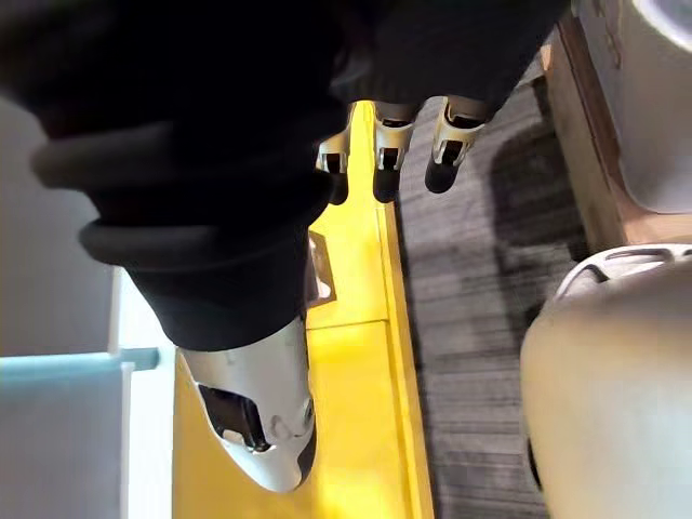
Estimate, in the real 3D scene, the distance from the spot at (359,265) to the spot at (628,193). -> 301 mm
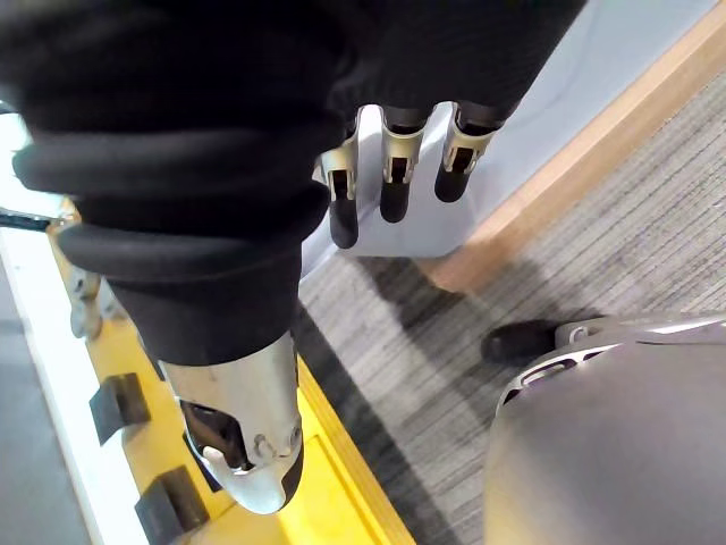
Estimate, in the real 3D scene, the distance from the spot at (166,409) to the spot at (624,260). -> 755 mm
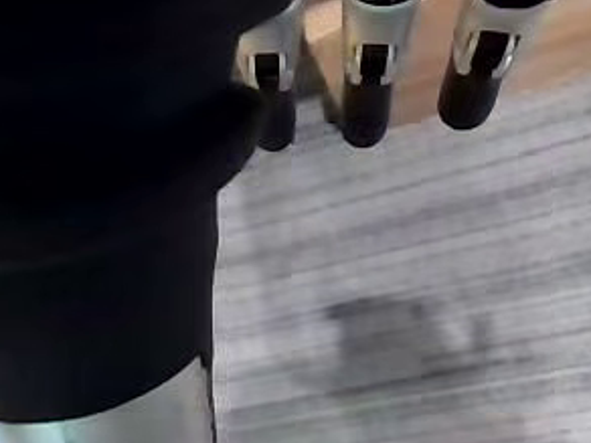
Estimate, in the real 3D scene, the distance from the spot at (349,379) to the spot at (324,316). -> 67 mm
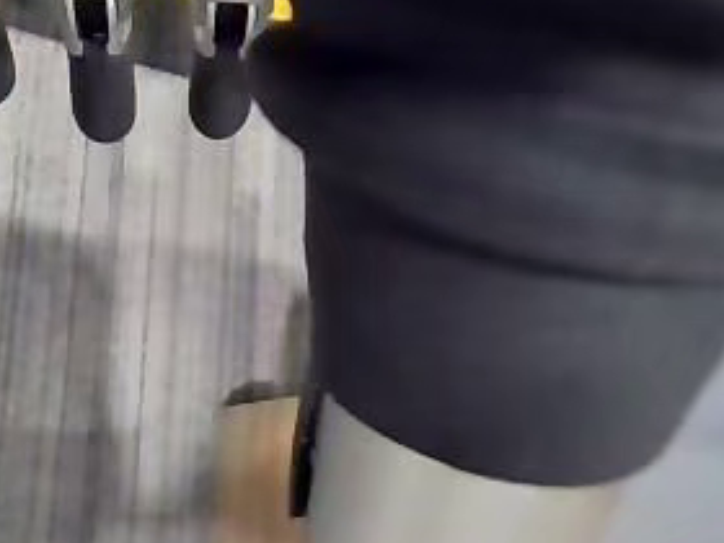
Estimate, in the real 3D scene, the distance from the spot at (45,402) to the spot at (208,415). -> 124 mm
